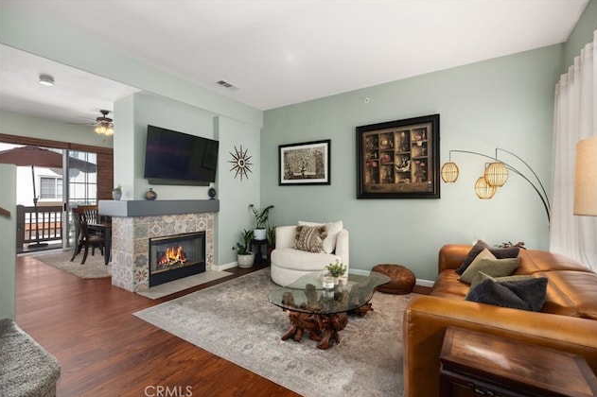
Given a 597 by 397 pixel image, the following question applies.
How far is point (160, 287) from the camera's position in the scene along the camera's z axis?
3686 millimetres

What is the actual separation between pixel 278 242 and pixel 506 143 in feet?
10.8

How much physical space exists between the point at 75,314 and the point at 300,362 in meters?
2.51

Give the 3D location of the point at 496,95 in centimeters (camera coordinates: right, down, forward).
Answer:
(248, -129, 334)

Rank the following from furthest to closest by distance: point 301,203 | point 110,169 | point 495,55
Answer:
point 110,169
point 301,203
point 495,55

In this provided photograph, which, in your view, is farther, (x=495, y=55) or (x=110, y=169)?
(x=110, y=169)

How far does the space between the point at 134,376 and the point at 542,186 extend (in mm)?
4383

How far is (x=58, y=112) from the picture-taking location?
4.93 m

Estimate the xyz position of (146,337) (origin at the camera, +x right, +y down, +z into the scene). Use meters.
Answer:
(-1.35, 1.24, 2.36)

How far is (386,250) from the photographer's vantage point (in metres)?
4.06

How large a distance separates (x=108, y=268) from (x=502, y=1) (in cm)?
629

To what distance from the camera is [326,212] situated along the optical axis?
4.64 m

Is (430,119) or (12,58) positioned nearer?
(12,58)

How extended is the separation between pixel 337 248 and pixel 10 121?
6.33 meters

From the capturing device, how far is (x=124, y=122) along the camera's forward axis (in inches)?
148

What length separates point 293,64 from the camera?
11.4 ft

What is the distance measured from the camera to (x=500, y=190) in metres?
3.31

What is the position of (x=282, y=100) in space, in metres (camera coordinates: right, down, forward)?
(-0.29, -1.78, 4.83)

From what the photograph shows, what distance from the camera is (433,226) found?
12.2 feet

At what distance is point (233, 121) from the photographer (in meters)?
4.87

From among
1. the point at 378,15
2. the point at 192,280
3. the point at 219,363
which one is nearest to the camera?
the point at 219,363

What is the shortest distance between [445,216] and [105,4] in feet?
14.5

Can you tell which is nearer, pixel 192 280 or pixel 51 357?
pixel 51 357
